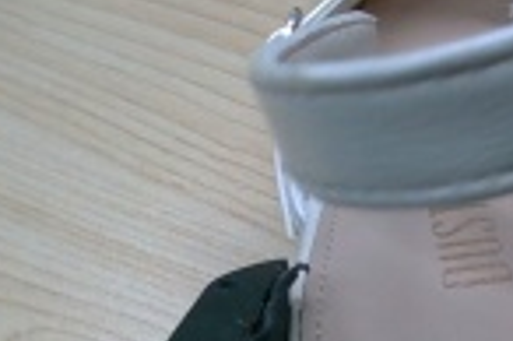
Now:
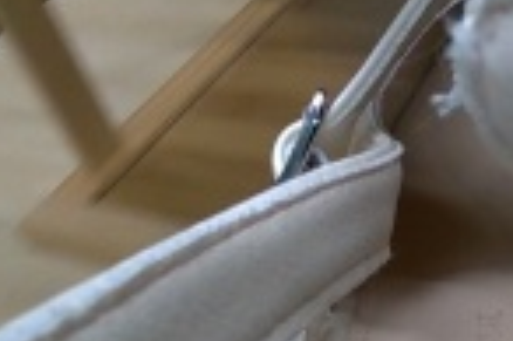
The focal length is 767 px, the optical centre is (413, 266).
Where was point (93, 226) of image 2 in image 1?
out of view
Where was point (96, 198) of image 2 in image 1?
out of view
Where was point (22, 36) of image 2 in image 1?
out of view
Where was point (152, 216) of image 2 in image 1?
out of view
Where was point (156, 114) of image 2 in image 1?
out of view
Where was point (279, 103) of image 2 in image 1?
out of view
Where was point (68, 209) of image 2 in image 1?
out of view
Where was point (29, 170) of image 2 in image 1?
out of view
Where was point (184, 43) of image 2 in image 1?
out of view
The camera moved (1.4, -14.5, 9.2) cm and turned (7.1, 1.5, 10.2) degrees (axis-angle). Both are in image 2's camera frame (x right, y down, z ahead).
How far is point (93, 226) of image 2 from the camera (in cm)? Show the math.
Same point in image 1: out of view, so can't triangulate
Depth ~ 27.6 cm
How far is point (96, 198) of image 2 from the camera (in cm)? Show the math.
Same point in image 1: out of view, so can't triangulate
Depth ~ 29.1 cm
